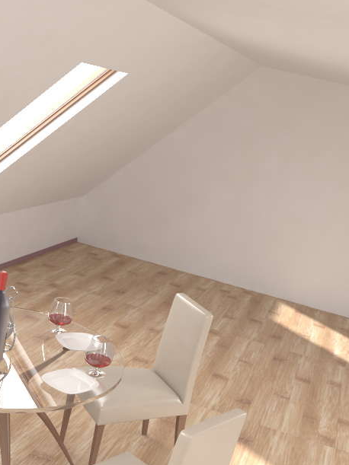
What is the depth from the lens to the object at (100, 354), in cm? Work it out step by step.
Edge pixels: (98, 335), (98, 377)
Physical span across the line of sight ≈ 20.4 cm
Apparent span = 377 - 335 = 42 px
Focal length ≈ 680 px
Distance = focal length * physical span / apparent span = 680 * 20.4 / 42 = 330.3 cm
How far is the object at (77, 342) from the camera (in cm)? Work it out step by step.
Edge pixels: (55, 335), (93, 336)
Physical span across the line of sight ≈ 19.9 cm
Apparent span = sqrt((93 - 55)^2 + (336 - 335)^2) = 38 px
Distance = focal length * physical span / apparent span = 680 * 19.9 / 38 = 356.1 cm
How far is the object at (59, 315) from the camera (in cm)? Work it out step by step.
Edge pixels: (60, 296), (60, 332)
Physical span across the line of sight ≈ 19.3 cm
Apparent span = 332 - 296 = 36 px
Distance = focal length * physical span / apparent span = 680 * 19.3 / 36 = 364.6 cm
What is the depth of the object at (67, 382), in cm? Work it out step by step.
Edge pixels: (45, 382), (96, 380)
Physical span across the line of sight ≈ 23.6 cm
Apparent span = sqrt((96 - 45)^2 + (382 - 380)^2) = 51 px
Distance = focal length * physical span / apparent span = 680 * 23.6 / 51 = 314.7 cm
